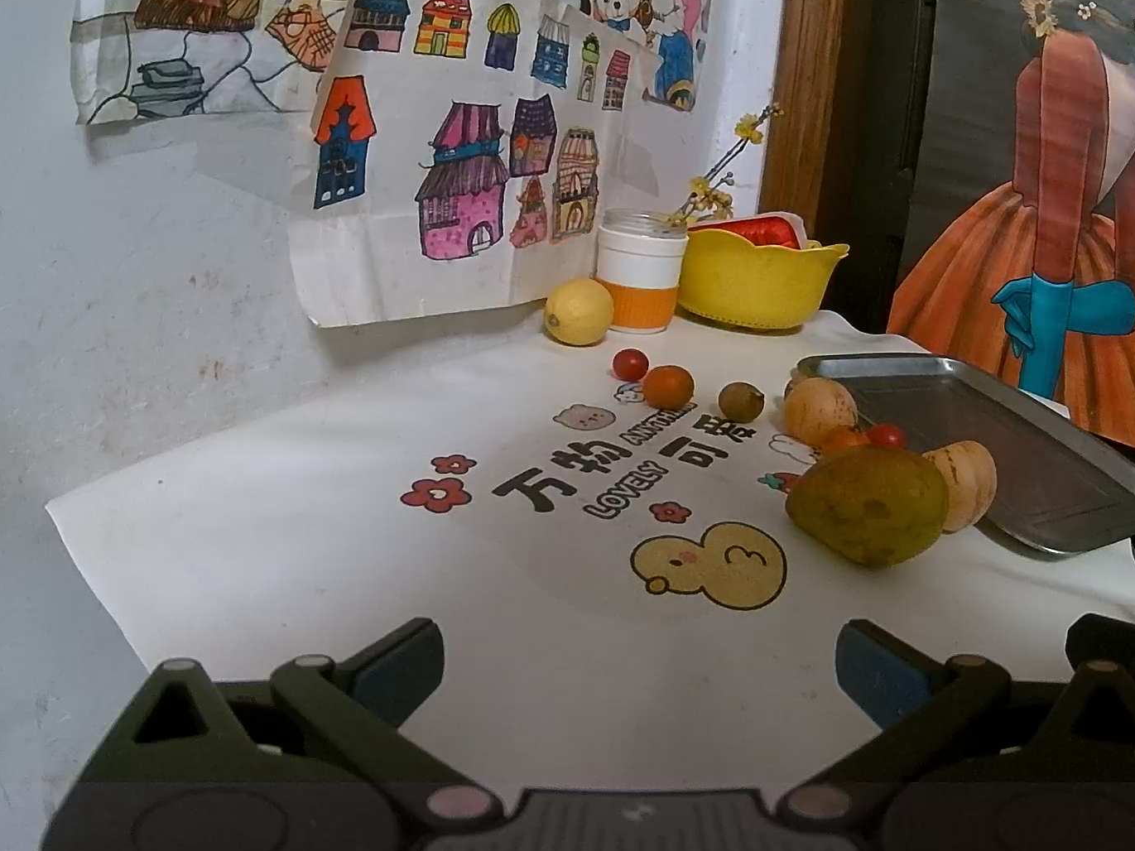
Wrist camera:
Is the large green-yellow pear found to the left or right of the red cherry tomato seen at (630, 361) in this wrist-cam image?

Right.

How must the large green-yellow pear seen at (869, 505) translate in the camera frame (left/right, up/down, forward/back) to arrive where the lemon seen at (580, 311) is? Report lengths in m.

0.138 metres to the left; 0.141 metres up; 0.239 metres forward.

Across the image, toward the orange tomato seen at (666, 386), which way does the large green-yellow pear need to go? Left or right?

Left.

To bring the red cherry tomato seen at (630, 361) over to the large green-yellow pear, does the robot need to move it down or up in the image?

Down.

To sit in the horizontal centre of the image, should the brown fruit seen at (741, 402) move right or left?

Left.

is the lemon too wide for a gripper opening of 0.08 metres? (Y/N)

N.

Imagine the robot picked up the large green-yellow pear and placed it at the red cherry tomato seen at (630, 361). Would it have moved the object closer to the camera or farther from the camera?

Farther.

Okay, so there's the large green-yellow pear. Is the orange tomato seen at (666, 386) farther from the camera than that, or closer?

Farther.

